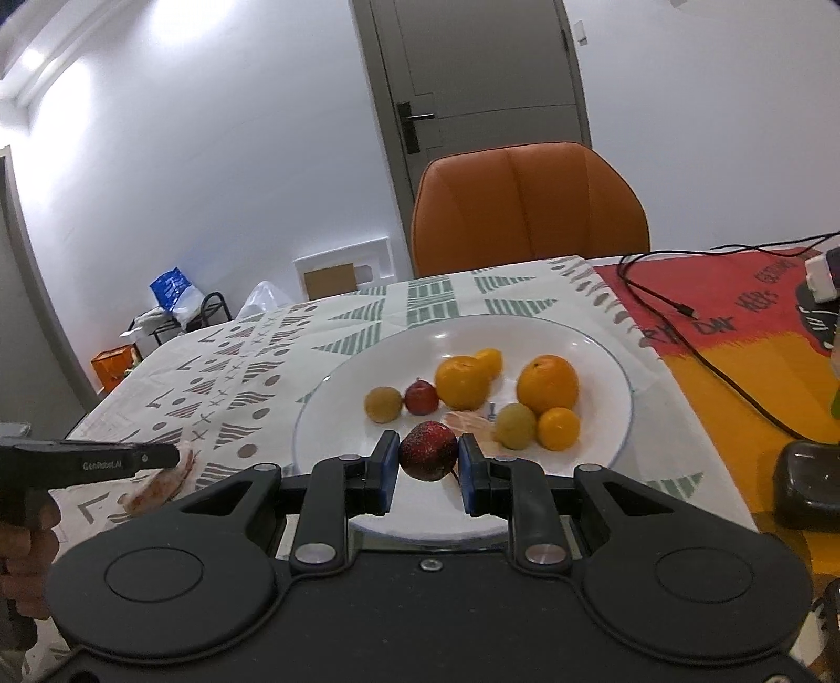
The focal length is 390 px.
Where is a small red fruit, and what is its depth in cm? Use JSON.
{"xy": [421, 396], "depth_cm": 26.7}
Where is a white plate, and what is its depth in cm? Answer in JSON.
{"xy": [585, 342], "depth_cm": 25.2}
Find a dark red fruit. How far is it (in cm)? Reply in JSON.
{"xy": [428, 455], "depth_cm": 12.1}
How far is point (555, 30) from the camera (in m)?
1.193
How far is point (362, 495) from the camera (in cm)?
9.0
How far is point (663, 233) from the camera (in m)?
1.067
